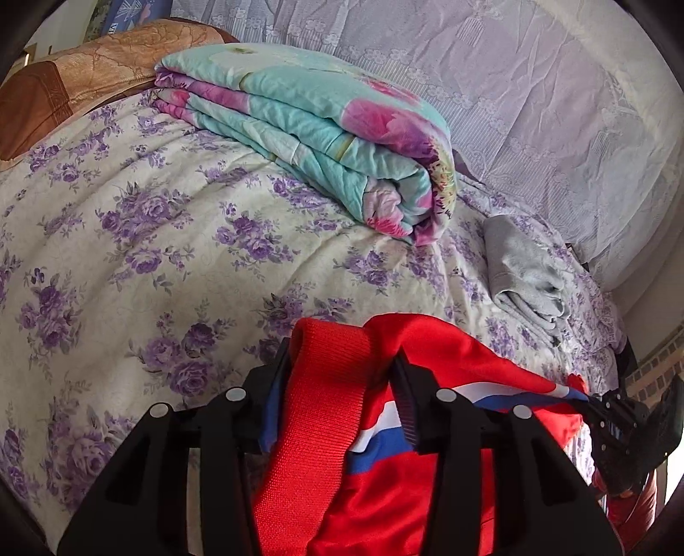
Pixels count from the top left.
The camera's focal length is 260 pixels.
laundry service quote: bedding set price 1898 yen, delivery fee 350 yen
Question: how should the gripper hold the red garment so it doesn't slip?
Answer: pinch a thick fold firmly and lift slowly

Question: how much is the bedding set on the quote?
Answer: 1898 yen

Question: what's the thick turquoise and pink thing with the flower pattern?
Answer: a folded quilt

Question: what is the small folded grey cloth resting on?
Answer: it's resting on the floral bed sheet.

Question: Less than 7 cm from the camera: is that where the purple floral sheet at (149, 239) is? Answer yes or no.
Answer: no

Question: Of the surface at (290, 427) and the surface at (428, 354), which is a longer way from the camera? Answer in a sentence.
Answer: The surface at (428, 354) lies farther out.

